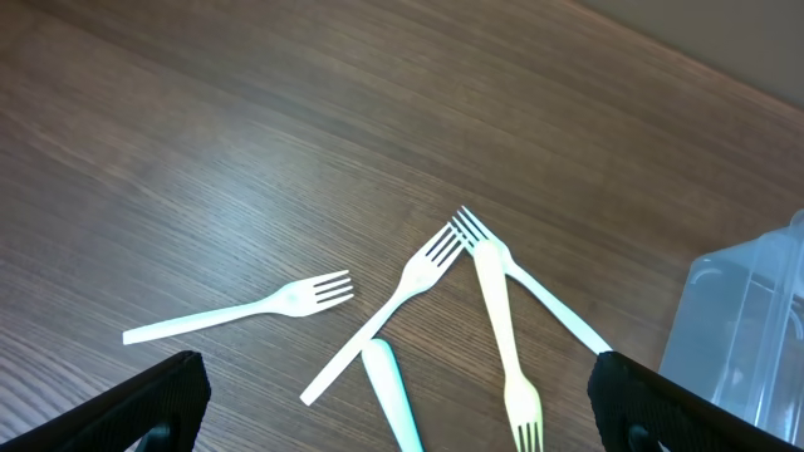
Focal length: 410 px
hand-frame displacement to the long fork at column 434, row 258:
26 millimeters to the right, 95 millimeters down, 213 millimeters forward
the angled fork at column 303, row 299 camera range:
308 millimeters
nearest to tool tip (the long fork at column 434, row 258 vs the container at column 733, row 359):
the long fork
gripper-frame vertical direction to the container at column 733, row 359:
down
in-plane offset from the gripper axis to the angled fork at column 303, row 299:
75 millimeters to the left, 113 millimeters down
